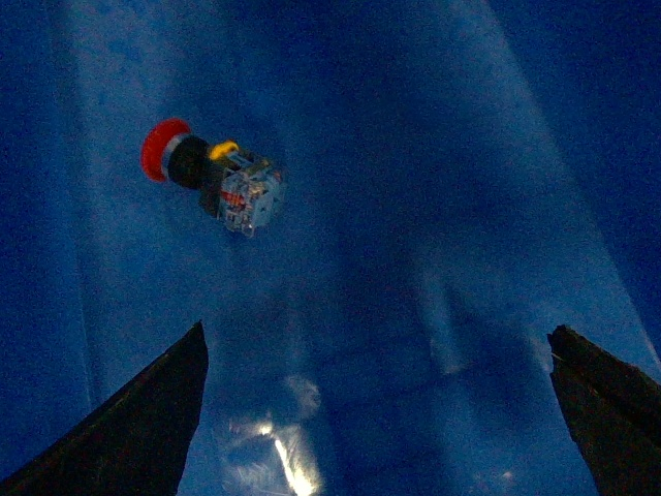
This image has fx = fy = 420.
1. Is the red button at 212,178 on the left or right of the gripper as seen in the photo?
left
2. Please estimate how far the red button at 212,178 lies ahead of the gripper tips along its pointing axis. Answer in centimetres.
11
